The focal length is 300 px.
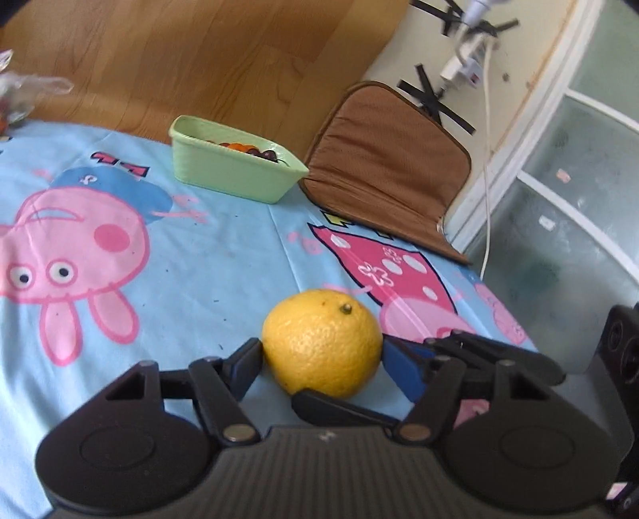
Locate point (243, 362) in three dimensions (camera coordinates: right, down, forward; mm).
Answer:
(-35, 37, 117)

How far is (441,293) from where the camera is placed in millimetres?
370

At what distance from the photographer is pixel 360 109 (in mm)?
458

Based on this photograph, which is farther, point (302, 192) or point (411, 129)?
point (411, 129)

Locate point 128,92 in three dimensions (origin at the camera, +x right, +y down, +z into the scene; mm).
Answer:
(-313, -288, 324)

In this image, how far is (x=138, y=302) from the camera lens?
0.15 meters

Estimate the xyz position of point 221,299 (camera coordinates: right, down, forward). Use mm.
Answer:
(-68, 16, 185)

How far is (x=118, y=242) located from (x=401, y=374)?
7.80 inches

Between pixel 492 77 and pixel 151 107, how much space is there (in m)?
0.69

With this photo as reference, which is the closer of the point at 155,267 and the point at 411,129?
the point at 155,267

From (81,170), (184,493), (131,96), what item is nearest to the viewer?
(184,493)

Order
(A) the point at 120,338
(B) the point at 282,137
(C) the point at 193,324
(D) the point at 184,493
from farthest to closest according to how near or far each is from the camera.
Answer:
(B) the point at 282,137 → (C) the point at 193,324 → (A) the point at 120,338 → (D) the point at 184,493

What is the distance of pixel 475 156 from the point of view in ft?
2.02

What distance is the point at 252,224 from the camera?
281mm

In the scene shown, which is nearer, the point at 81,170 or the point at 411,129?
the point at 81,170

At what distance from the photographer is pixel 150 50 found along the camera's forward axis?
0.29 meters

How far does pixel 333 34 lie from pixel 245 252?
1.250 ft

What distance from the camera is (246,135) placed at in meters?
0.41

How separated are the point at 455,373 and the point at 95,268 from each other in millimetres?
198

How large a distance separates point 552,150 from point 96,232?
80.7 centimetres

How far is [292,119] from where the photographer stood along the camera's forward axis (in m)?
0.46

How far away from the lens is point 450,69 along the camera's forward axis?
0.43 metres

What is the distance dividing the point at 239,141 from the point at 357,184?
0.775 feet
